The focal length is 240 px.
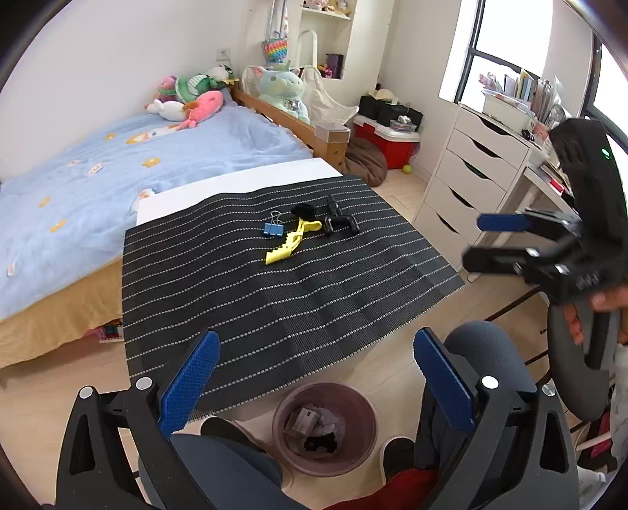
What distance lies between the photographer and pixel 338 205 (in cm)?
38.1

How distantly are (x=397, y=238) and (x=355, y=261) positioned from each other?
90mm

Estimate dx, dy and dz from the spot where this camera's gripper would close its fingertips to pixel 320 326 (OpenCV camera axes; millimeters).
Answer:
(4, 27, 108)

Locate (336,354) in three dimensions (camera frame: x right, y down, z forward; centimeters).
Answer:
(1.9, 8.6, 22.1)

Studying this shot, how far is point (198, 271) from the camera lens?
0.862 feet

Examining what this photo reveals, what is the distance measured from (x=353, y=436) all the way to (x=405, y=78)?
2.060m

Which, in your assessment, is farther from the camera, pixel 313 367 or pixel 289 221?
pixel 289 221

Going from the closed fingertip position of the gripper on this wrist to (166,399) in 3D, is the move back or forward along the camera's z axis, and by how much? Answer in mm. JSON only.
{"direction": "back", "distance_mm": 71}

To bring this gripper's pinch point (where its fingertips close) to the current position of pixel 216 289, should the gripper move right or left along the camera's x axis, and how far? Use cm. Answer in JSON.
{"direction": "left", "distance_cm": 11.1}

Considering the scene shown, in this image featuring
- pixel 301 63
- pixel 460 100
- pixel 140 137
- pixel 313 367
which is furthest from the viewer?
pixel 460 100

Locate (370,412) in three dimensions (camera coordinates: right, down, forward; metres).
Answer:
(0.110, 0.305, 0.427)

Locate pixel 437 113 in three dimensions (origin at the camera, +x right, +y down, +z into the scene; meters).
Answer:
(0.828, -1.045, 1.265)

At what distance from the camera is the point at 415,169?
1.622 metres

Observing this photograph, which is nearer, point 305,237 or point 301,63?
point 305,237

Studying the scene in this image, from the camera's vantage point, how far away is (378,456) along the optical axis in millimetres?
508

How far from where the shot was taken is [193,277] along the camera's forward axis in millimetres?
257

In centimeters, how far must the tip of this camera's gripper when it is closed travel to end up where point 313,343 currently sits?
10.2

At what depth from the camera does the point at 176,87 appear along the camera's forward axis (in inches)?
32.97

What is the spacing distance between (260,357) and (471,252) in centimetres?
19.3

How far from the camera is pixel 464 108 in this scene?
0.669 metres

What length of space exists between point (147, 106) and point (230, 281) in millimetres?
1441

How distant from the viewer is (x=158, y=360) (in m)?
0.189

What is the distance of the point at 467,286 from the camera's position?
98.8 cm

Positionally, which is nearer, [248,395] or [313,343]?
[248,395]

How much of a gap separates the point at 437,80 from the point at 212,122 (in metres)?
1.445

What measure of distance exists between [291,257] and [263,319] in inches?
3.65

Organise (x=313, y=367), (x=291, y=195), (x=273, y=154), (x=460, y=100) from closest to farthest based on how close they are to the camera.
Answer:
(x=313, y=367)
(x=291, y=195)
(x=273, y=154)
(x=460, y=100)
